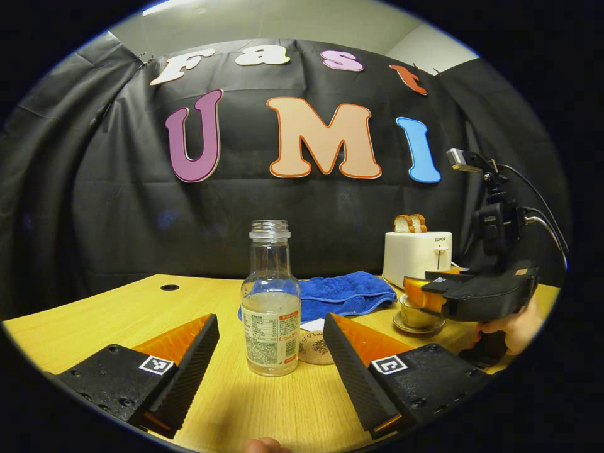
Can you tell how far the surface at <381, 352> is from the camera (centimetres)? Somewhere near 8.7 cm.
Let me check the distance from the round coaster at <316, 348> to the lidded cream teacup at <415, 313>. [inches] 6.1 in or so.
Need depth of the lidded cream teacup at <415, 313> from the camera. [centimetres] 23.5 cm from the camera.
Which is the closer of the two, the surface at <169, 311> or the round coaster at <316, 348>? That's the round coaster at <316, 348>.
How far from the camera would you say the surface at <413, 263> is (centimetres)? Somewhere near 41.1 cm.
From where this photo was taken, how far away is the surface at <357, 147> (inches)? Estimated at 23.0 in.
